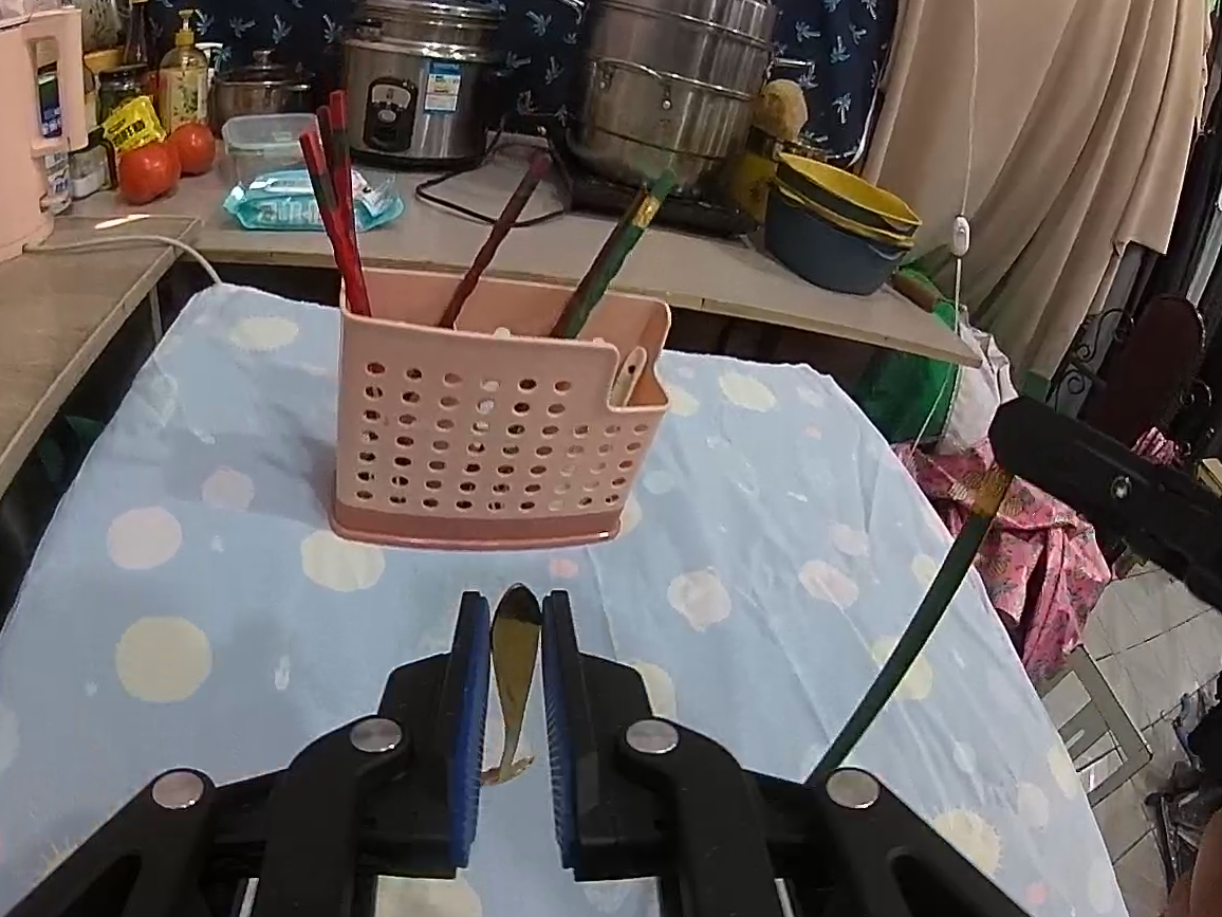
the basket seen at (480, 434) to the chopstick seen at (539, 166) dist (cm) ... 15.1
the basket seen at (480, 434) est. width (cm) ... 17.9
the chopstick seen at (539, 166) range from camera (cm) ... 33.7
